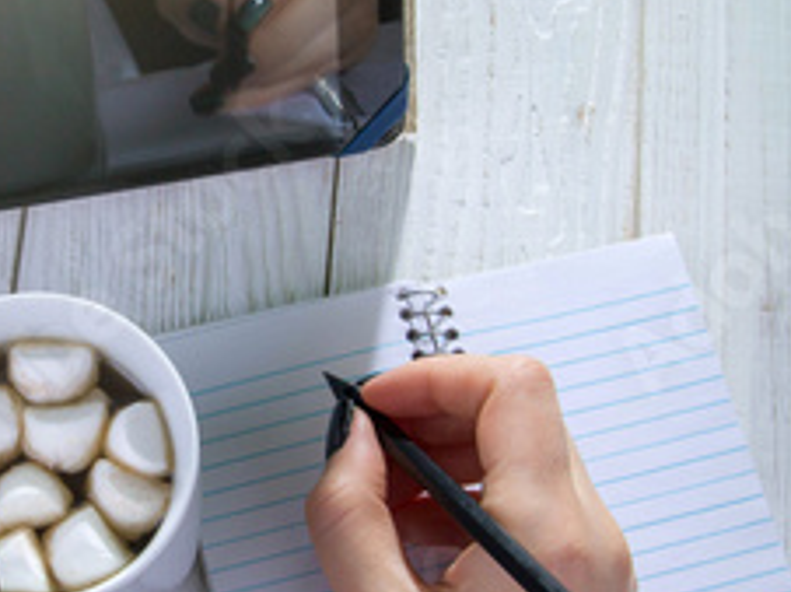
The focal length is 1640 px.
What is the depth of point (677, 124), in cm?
47.5
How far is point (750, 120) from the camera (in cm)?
47.5
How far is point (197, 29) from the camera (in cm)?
44.6
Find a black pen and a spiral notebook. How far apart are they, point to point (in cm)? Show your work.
Black pen: at (505, 551), depth ≈ 40.0 cm
Spiral notebook: at (617, 436), depth ≈ 45.9 cm
Difference in the image plane ≈ 5.0 cm
Depth difference = 45.9 − 40.0 = 5.9 cm
Straight-line distance = √(difference in the image plane² + depth difference²) = √(5.0² + 5.9²) = 7.7 cm
